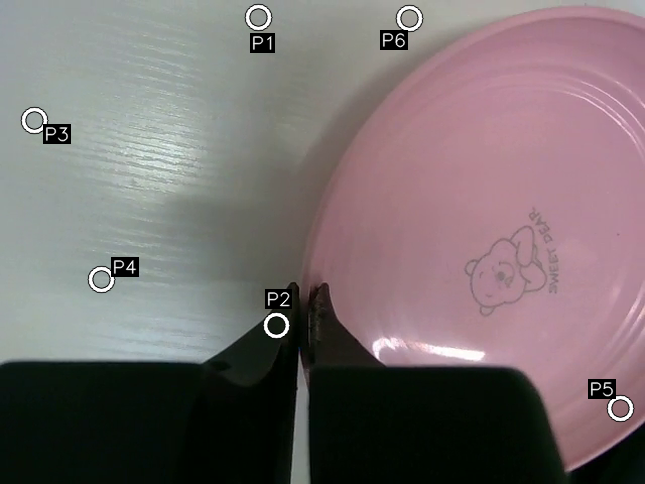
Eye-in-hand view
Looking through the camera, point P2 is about 10.1 cm away.
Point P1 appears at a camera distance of 12.3 cm.
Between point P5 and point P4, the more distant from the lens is point P5.
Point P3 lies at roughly 12.0 cm from the camera.
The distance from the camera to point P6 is 13.2 cm.
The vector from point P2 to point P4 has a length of 7.7 cm.
